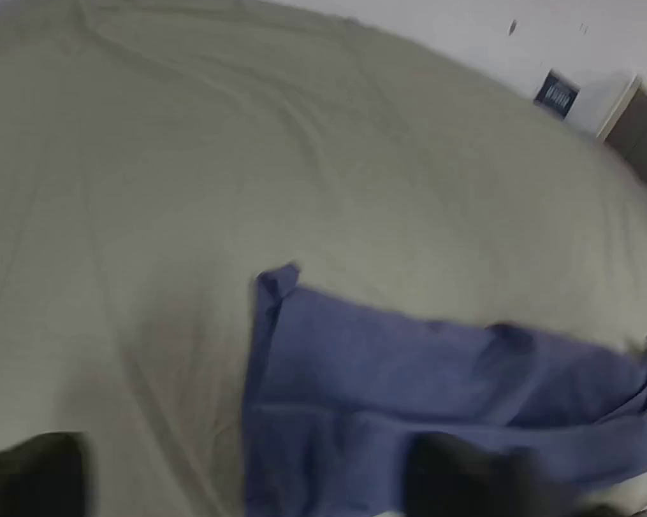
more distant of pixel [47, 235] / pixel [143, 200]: pixel [143, 200]
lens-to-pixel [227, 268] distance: 11 inches
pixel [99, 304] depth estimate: 8 inches
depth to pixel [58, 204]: 10 inches
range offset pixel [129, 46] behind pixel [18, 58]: 5 inches
